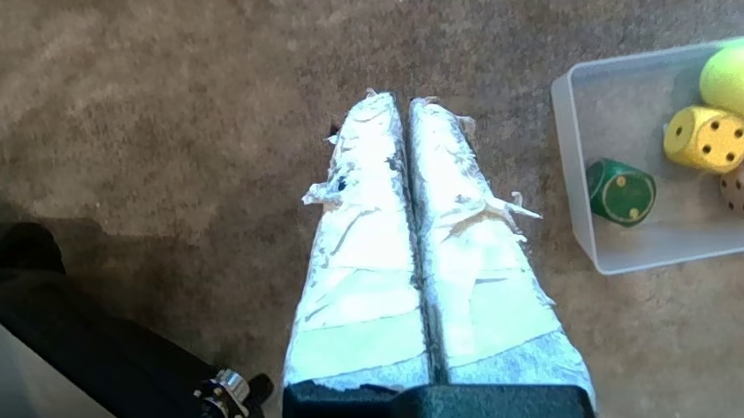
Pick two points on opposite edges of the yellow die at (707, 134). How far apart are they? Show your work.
Actual span ~ 5.3 cm
Endpoints: (699, 168), (714, 109)
Span in pixels = sqrt((714 - 699)**2 + (168 - 109)**2) = 61 px
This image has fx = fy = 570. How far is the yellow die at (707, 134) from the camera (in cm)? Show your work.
Distance from the camera = focal length * actual span / span in pixels = 570 * 5.3 / 61 = 49.5 cm
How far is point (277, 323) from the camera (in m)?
0.566
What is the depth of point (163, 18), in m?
0.552
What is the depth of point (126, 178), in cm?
56.2
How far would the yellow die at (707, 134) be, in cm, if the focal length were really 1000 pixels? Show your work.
Distance from the camera = focal length * actual span / span in pixels = 1000 * 5.3 / 61 = 86.9 cm
